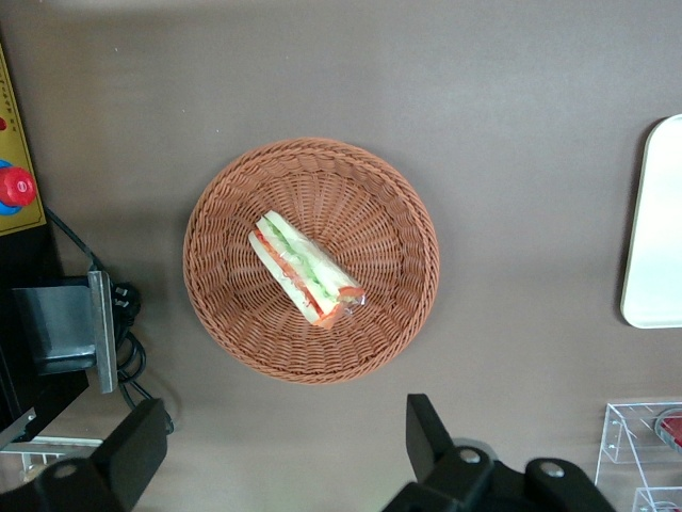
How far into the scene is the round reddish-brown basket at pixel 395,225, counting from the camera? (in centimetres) Approximately 50 centimetres
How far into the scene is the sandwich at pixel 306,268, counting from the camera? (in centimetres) Approximately 43 centimetres
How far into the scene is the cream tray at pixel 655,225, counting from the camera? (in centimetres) Approximately 51 centimetres
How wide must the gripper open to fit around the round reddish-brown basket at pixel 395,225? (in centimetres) Approximately 29 centimetres
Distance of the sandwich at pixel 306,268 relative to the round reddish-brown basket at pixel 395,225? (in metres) Approximately 0.13 metres
